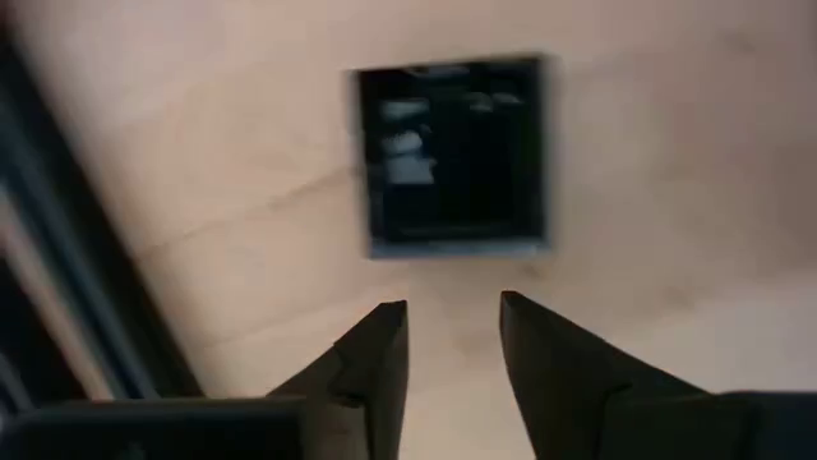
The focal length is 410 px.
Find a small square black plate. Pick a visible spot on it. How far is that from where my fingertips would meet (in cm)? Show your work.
Where the fingertips would meet: pixel (450, 306), depth ≈ 11.0 cm
Small square black plate: pixel (452, 120), depth ≈ 12.4 cm
Forward = object depth − fingertip depth = 12.4 − 11.0 = 1.4 cm
Right of the fingertips ≈ 0.2 cm
Down from the fingertips ≈ -5.3 cm
Straight-line distance = √(forward² + right² + down²) = √(1.4² + 0.2² + (-5.3)²) = 5.5 cm
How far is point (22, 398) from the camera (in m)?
0.167
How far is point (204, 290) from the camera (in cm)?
16.7
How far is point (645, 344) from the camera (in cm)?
15.4
